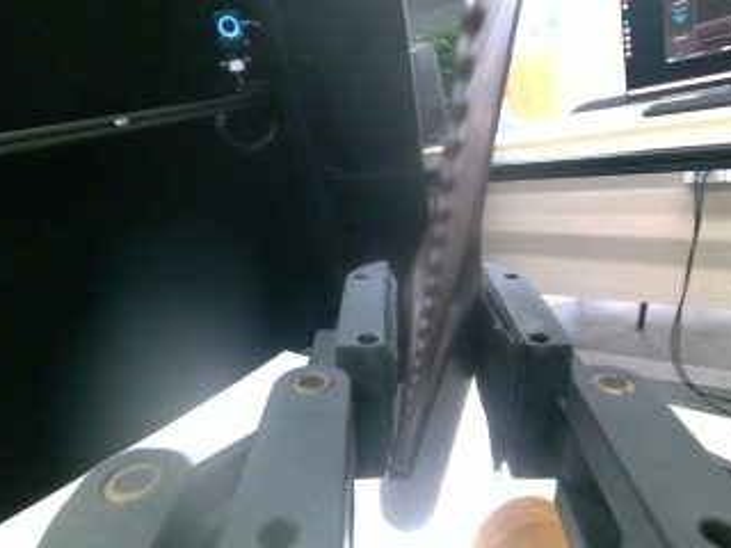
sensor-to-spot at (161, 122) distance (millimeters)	1290
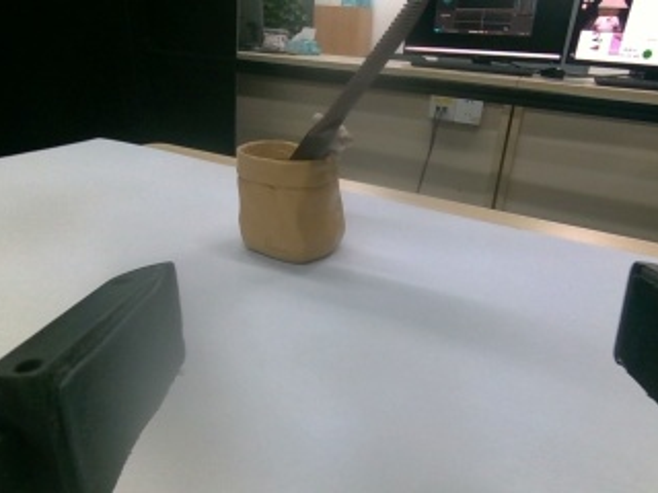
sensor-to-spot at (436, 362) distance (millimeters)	240
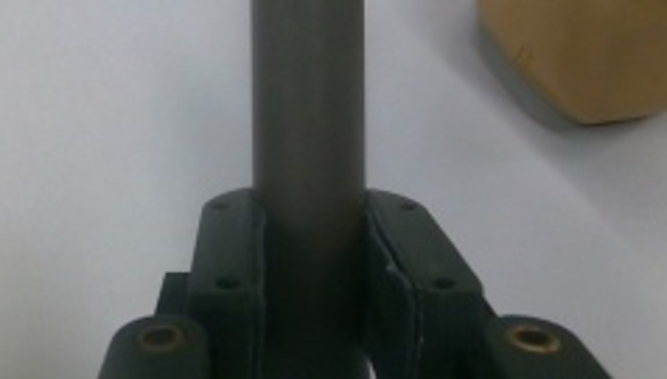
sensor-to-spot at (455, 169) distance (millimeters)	208
